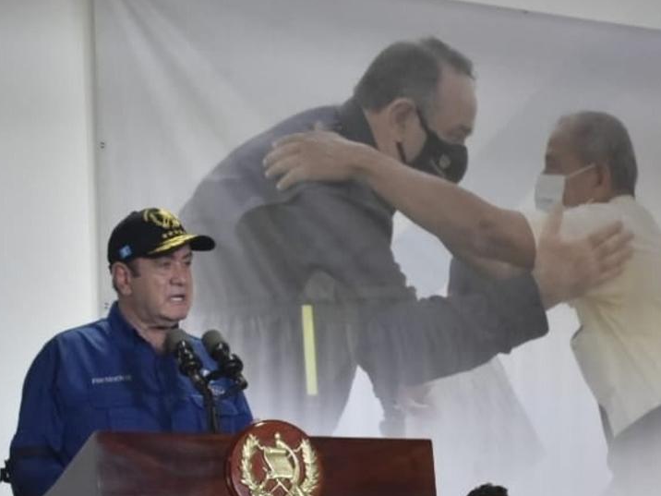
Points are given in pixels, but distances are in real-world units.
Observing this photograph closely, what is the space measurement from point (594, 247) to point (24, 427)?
2958 millimetres

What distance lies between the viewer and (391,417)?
6133 mm

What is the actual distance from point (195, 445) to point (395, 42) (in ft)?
11.7

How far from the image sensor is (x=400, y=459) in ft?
11.3

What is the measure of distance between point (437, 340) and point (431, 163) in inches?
19.5

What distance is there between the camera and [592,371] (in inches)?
256

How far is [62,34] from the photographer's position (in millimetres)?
6110

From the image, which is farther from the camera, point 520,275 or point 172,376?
point 520,275

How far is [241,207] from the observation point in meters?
6.12

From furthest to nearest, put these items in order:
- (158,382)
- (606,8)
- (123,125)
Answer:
(606,8) > (123,125) > (158,382)

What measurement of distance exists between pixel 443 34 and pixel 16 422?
182 centimetres

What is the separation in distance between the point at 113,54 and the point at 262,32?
488 mm

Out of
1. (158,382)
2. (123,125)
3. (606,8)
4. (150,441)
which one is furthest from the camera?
(606,8)

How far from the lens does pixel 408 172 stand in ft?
21.4

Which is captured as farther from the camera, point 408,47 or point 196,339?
point 408,47

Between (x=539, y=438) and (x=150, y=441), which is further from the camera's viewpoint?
(x=539, y=438)

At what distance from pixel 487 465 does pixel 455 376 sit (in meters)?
0.24

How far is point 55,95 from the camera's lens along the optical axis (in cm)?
601

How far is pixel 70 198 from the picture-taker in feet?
19.4

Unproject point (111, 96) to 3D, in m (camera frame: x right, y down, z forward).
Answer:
(-0.50, -0.34, 6.00)

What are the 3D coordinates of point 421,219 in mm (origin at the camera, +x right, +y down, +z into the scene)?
(223, -70, 6483)

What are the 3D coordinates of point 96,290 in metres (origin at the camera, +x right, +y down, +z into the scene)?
(-0.52, 0.09, 5.85)

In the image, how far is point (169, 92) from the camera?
240 inches
